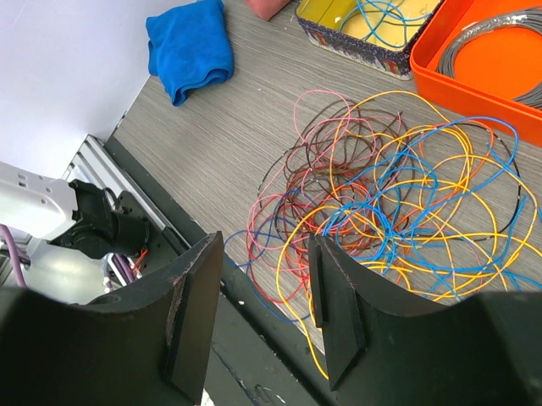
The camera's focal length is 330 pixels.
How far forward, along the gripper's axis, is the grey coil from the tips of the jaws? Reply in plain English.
Approximately 0.270 meters.
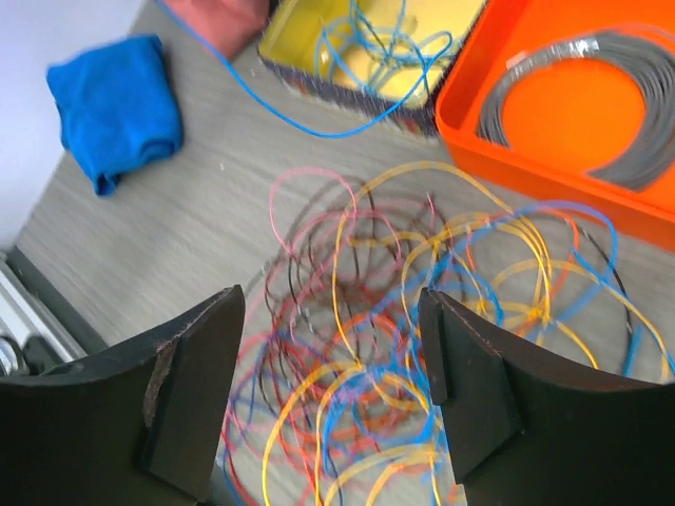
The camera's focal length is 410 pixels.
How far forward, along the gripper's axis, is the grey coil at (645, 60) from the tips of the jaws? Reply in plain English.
Approximately 0.178 meters.
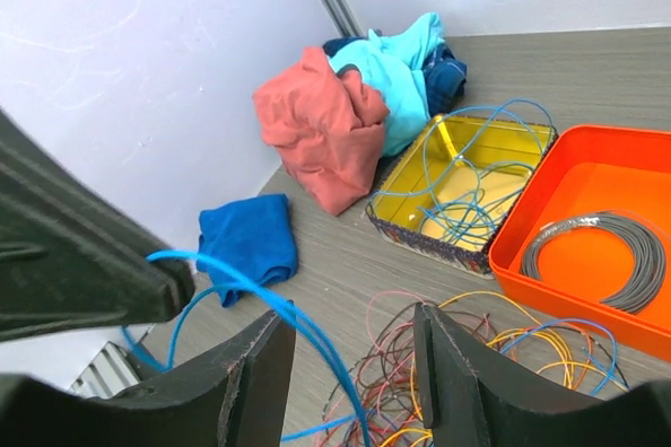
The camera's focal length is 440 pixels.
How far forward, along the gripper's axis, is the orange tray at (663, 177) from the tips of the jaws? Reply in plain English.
Approximately 0.262 meters.
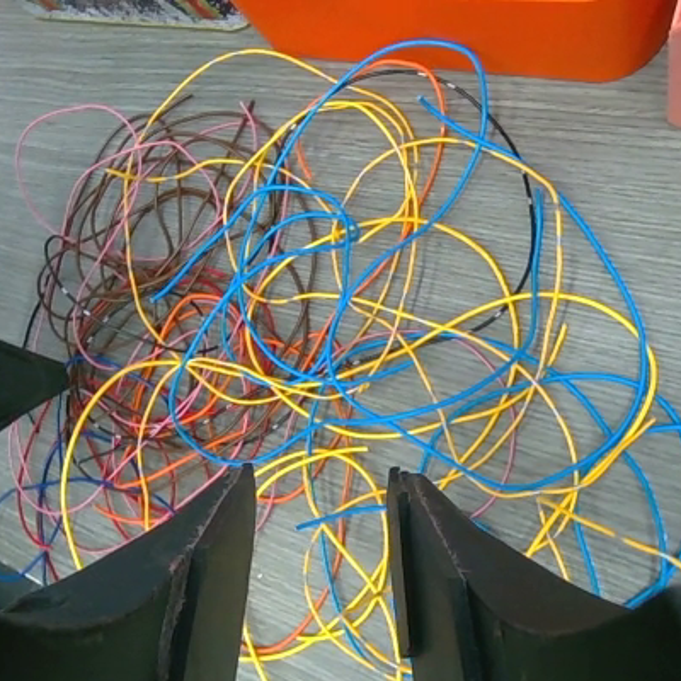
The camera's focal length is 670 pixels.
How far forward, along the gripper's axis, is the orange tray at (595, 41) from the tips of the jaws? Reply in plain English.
Approximately 0.164 meters.
